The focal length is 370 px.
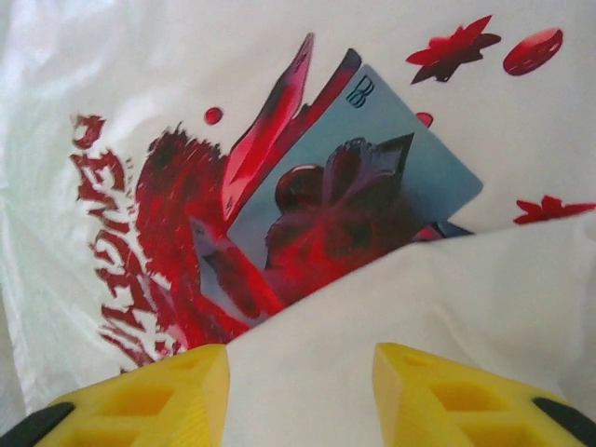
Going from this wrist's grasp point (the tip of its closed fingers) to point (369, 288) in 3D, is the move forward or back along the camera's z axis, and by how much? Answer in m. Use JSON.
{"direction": "forward", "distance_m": 0.057}

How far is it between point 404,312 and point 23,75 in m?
0.337

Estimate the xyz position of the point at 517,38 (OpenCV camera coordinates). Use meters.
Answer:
(0.070, -0.058, 0.113)

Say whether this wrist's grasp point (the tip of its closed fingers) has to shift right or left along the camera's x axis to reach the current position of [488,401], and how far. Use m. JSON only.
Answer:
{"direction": "right", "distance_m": 0.034}

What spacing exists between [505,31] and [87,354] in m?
0.334

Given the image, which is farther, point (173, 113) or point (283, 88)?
point (173, 113)

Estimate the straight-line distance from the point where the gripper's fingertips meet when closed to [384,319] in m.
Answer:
0.065

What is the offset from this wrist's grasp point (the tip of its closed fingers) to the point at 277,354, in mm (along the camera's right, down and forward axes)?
(-9, 29, 88)

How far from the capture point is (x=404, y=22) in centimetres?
13.0

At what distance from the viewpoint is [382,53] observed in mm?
136

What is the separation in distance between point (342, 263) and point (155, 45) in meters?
0.160

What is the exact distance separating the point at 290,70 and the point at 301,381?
14.3 centimetres

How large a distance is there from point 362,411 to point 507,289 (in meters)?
0.081

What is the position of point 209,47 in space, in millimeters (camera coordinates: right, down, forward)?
(-42, -89, 182)

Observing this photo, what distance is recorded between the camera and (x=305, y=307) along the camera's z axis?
0.168 m

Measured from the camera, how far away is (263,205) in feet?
0.571

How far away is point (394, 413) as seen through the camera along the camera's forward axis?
7.4cm

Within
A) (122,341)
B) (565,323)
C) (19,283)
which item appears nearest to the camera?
(565,323)

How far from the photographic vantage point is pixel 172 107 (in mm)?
201

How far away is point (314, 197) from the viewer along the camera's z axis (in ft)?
0.520

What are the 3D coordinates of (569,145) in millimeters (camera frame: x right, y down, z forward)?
(83, -24, 109)

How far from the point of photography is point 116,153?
23.5cm

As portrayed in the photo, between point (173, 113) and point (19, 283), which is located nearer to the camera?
point (173, 113)

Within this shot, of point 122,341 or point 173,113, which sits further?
point 122,341

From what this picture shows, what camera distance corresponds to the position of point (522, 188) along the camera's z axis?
117mm

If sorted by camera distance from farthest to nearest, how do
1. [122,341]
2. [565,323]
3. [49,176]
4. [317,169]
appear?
[49,176], [122,341], [317,169], [565,323]

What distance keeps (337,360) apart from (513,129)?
0.114 metres
